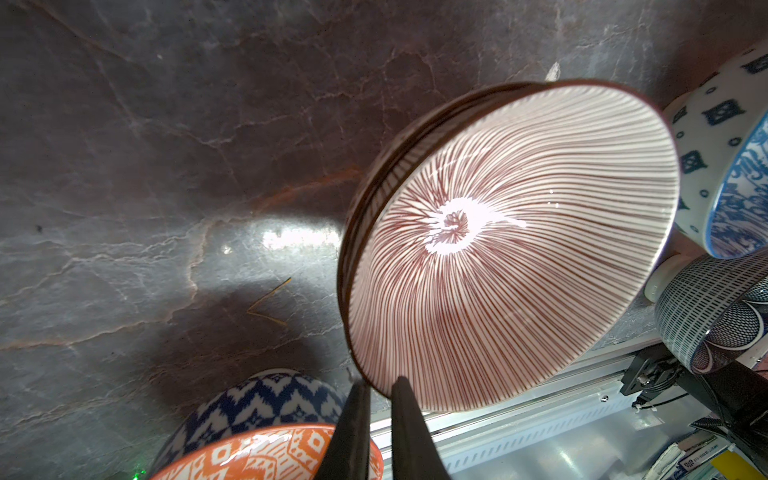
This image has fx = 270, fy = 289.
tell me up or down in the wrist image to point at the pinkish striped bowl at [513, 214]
Up
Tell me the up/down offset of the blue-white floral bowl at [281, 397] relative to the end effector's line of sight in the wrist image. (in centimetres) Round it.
Down by 3 cm
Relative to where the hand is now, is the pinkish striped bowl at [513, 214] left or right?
Right
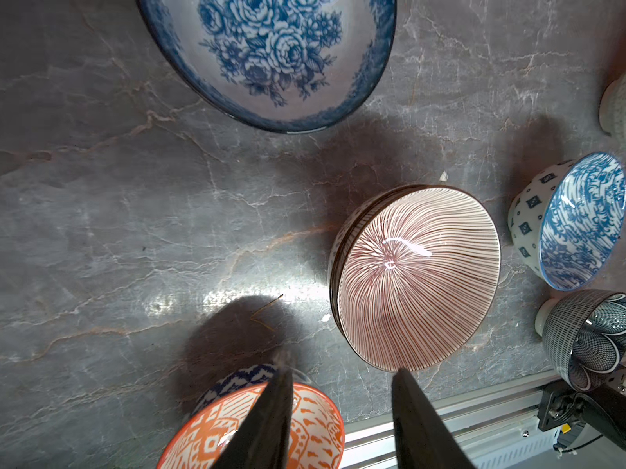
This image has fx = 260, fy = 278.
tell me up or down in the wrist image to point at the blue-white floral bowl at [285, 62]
Up
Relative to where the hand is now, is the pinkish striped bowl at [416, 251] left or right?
Right
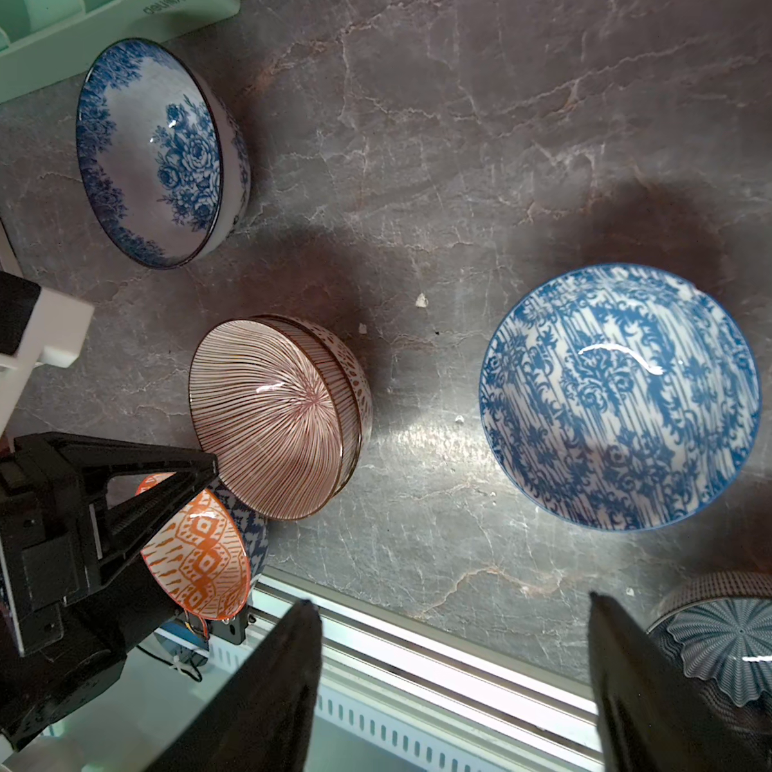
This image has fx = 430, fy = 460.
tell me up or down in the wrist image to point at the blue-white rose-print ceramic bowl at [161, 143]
Up
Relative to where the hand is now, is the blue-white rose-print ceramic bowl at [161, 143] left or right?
Left
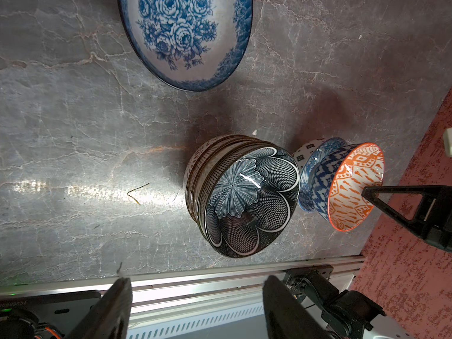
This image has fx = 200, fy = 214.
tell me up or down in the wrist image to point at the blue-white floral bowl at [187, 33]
Up
